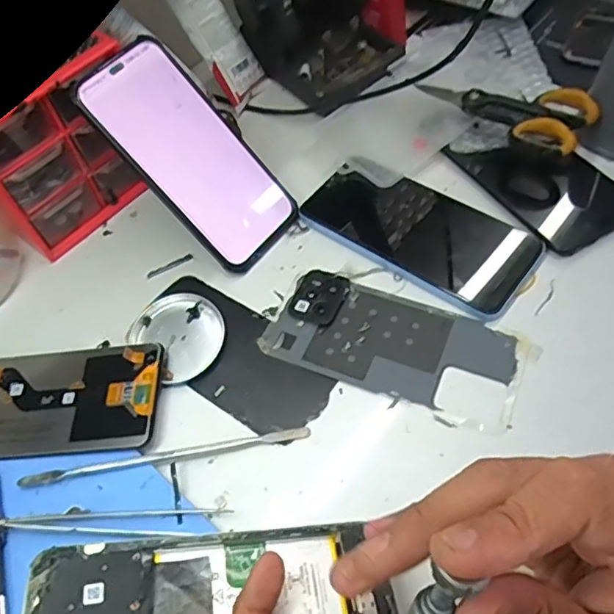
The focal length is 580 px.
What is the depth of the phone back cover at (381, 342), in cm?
37.5
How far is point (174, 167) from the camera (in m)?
0.414
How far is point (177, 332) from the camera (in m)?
0.384
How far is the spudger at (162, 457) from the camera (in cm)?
34.1
